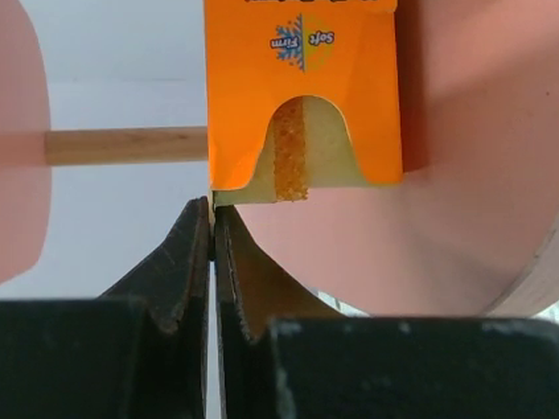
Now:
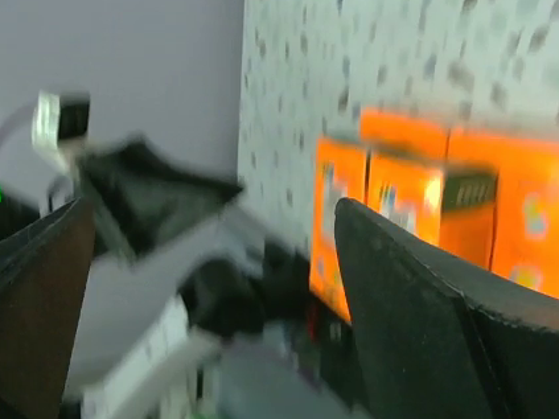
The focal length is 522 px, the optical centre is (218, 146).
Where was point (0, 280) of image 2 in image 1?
on the gripper
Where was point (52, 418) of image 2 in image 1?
on the gripper
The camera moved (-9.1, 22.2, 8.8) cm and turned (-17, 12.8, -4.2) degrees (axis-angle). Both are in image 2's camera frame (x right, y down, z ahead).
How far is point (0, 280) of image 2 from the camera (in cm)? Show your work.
In image 1: it moves with the camera, so can't triangulate
Estimated depth ~ 8.7 cm
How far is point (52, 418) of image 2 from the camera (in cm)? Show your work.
In image 1: it moves with the camera, so can't triangulate
Estimated depth ~ 11.3 cm
